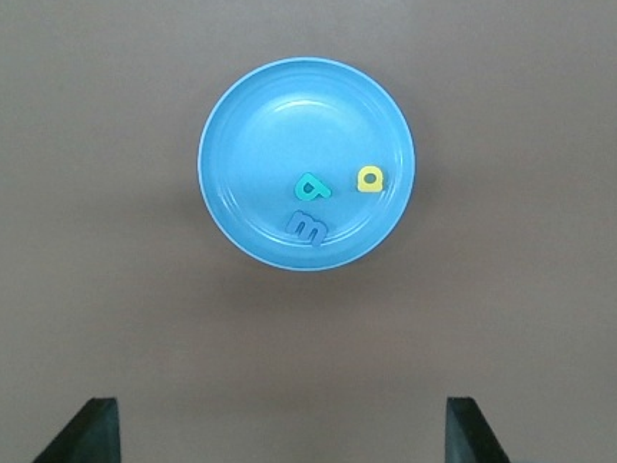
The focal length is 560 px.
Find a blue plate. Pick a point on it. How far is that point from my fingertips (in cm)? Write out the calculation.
Where the fingertips would meet: pixel (284, 409), depth ~ 16.4 cm
Blue plate: pixel (307, 165), depth ~ 52.9 cm
Forward = object depth - fingertip depth = 52.9 - 16.4 = 36.5 cm
Right of the fingertips ~ -0.1 cm
Down from the fingertips ~ -9.5 cm
Total distance = sqrt(forward**2 + right**2 + down**2) = sqrt(36.5**2 + (-0.1)**2 + (-9.5)**2) = 37.7 cm
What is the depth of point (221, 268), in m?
0.55
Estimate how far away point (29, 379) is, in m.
0.57
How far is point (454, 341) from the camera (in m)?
0.57
